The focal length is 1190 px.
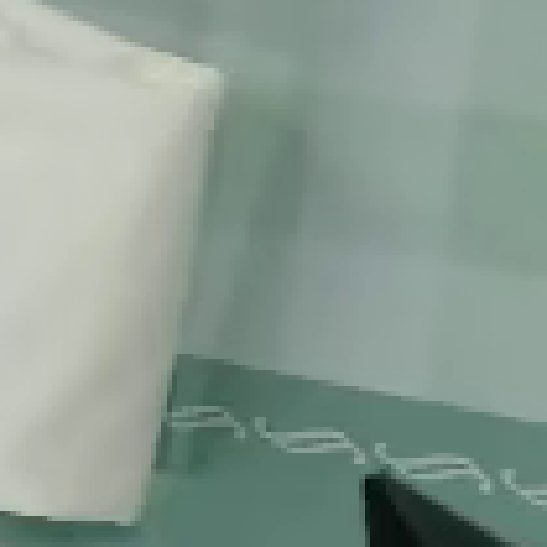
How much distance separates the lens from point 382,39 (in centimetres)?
30.6

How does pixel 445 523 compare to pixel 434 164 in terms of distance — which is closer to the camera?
pixel 445 523

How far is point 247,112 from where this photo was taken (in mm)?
320

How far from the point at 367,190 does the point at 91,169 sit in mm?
76

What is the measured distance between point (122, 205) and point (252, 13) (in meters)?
0.063

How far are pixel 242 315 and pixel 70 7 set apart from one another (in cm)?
9.8

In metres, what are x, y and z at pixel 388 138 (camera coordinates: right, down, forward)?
(0.029, -0.035, 0.311)

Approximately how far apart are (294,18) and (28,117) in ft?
0.260

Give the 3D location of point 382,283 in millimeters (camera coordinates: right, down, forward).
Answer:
(29, 3, 321)

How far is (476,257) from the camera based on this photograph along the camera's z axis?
0.312 m

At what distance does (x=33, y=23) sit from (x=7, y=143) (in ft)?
0.112

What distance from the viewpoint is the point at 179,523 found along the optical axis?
35.7 centimetres

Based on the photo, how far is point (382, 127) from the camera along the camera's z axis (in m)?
0.311

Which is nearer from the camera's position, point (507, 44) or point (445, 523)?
point (445, 523)

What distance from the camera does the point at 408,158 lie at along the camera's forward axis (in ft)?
1.020

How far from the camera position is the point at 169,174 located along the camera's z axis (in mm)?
325

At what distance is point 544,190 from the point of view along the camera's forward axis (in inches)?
11.96

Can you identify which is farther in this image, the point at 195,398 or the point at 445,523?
the point at 195,398

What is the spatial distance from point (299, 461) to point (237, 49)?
0.116 m

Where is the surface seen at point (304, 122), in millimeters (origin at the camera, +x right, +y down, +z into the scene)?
(8, -40, 316)

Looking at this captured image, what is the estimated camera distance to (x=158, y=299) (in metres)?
0.334
